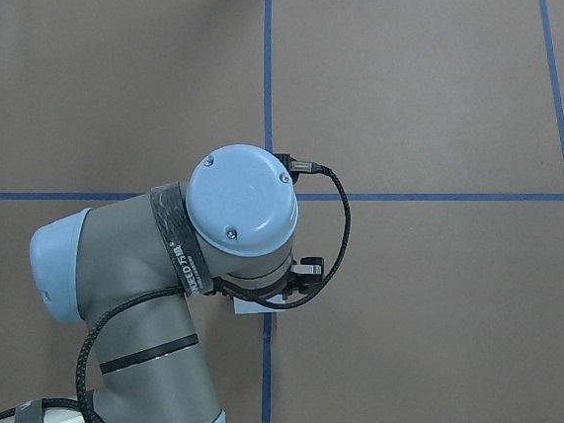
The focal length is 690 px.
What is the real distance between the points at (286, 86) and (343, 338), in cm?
37.1
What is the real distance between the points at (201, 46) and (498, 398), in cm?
62.2
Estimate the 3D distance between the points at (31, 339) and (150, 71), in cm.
40.9
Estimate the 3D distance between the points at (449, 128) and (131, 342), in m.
0.617
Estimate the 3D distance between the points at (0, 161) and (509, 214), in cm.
67.0
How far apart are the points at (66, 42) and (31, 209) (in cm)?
26.2
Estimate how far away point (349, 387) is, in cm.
81.4
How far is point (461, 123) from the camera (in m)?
0.941
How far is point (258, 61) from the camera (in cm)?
97.6
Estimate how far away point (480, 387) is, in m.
0.816
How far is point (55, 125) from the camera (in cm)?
93.4
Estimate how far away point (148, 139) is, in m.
0.930
